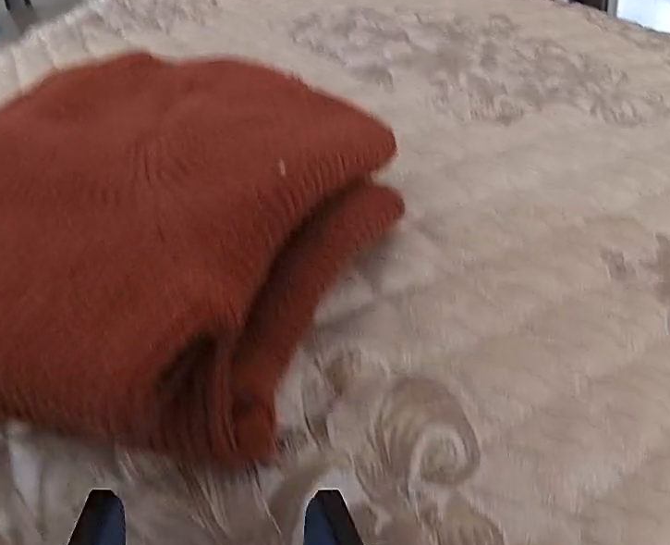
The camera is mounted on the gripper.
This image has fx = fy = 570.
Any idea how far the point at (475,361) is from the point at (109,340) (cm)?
The distance is about 10.0 cm.

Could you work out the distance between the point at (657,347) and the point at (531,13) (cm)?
Around 35.8 cm.

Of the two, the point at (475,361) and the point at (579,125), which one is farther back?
Probably the point at (579,125).

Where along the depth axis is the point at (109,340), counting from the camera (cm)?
The point at (109,340) sits about 11.4 cm away.

